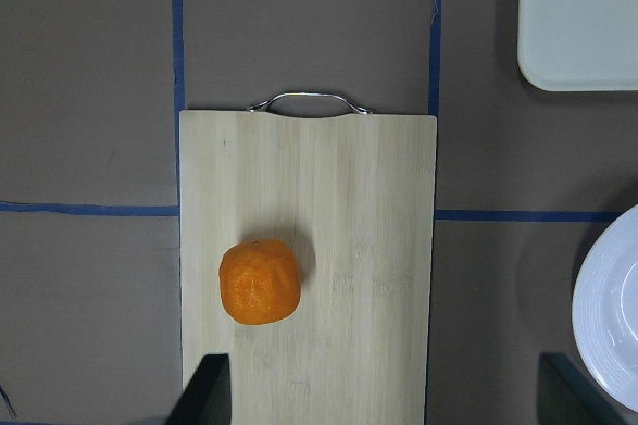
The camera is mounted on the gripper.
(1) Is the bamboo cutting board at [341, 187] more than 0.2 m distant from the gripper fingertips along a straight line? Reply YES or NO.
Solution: YES
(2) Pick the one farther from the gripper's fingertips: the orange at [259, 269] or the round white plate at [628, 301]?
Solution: round white plate
